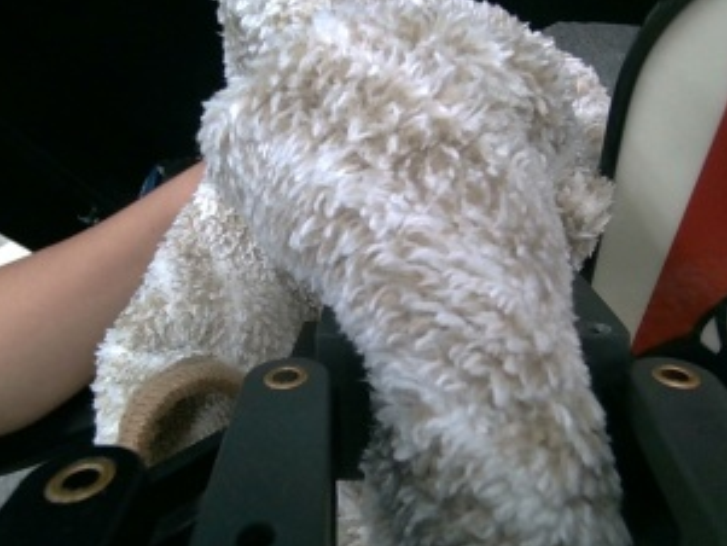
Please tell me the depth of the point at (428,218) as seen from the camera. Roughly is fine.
The camera is 8 cm from the point at (428,218).
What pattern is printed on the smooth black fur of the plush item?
The fur is shaggy and off-white, not smooth and black.
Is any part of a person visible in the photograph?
Yes, a bare arm.
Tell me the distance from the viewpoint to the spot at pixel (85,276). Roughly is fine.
30 cm from the camera.
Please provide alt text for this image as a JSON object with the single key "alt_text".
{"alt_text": "A fluffy, cream-coloured plush item between the dark jaws of a gripper, with a bare arm at the left and a red and off-white surface at the right."}
